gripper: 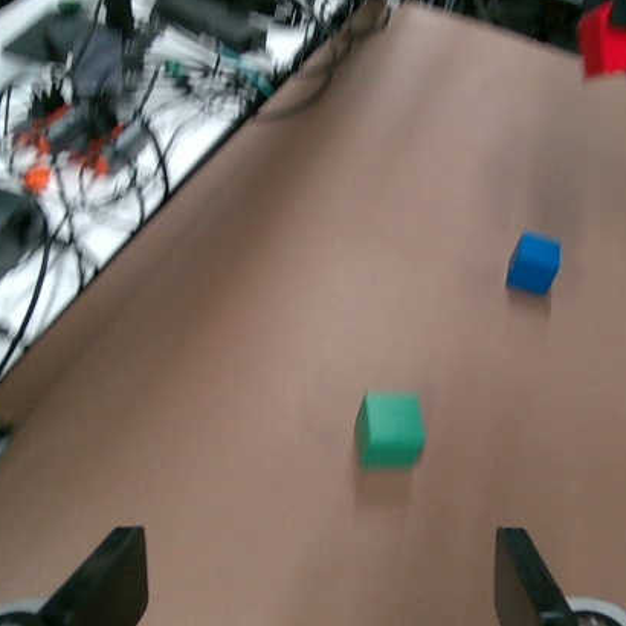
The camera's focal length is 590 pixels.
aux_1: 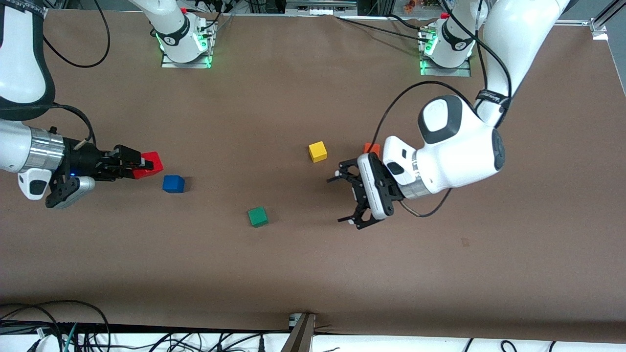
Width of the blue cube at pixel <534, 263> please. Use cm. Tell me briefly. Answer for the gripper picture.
5.6 cm

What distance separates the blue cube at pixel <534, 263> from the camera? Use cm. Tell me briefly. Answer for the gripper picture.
About 71.1 cm.

